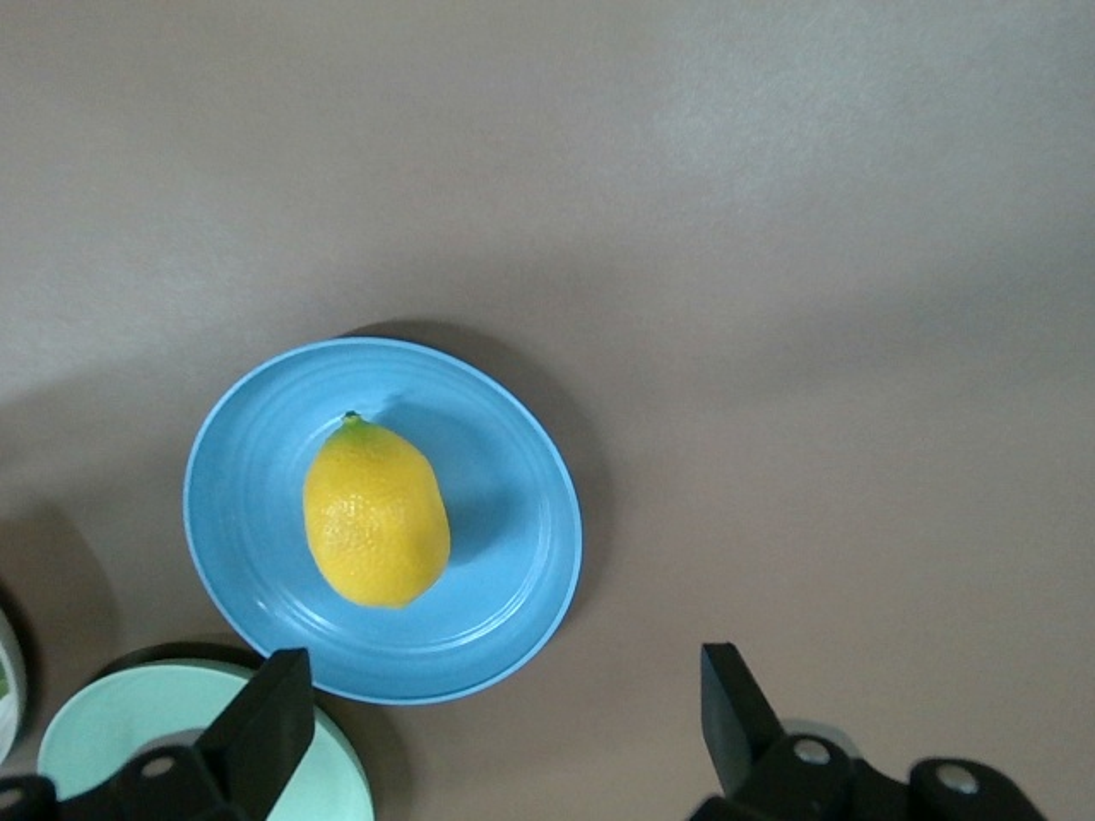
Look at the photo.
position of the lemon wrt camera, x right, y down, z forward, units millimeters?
(-75, 40, 279)
